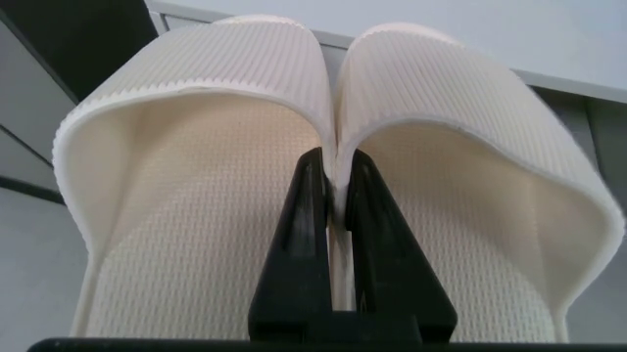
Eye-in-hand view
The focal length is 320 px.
Input: Estimate how far from the lens the point at x=187, y=154 is. In m, please. Tell me briefly.
Output: 0.206 m or so.
Input: Tell me the distance between the point at x=151, y=162 and the point at x=390, y=18. In m, please. Tell me briefly.
Output: It's about 0.283 m.
Input: So how far away from us is the point at x=390, y=18 in this picture, in m? Tell me briefly.
Output: Its depth is about 0.342 m.
Input: Checking: how far is the point at x=264, y=144 from my camera right now, in m? Tell me briefly.
Output: The point at x=264, y=144 sits about 0.205 m away.
Input: Pick the farther one: the point at x=495, y=247 or the point at x=151, y=162. Tell me briefly.
Output: The point at x=151, y=162, by depth.
